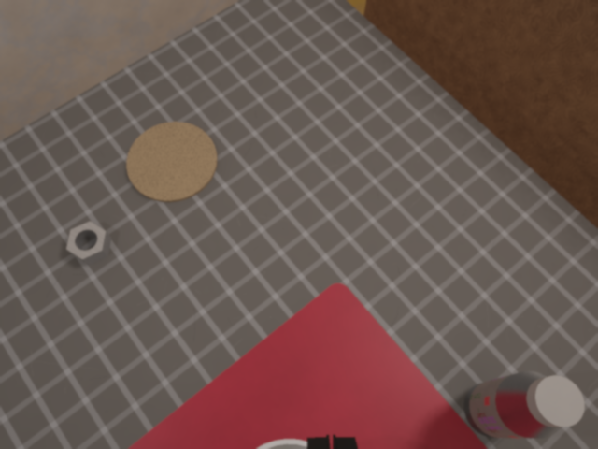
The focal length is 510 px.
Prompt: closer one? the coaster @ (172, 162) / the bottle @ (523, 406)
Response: the bottle

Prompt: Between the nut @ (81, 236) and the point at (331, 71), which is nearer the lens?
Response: the nut @ (81, 236)

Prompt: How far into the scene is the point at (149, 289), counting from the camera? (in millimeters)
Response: 465 millimeters

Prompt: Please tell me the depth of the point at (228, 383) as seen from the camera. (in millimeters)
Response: 435 millimeters

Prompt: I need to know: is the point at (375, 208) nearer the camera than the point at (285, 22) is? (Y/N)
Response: Y

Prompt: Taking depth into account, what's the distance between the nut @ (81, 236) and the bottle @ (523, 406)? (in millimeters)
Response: 389 millimeters

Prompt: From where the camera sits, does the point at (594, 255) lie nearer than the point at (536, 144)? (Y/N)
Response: Y

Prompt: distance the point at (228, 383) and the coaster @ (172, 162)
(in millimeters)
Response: 220 millimeters

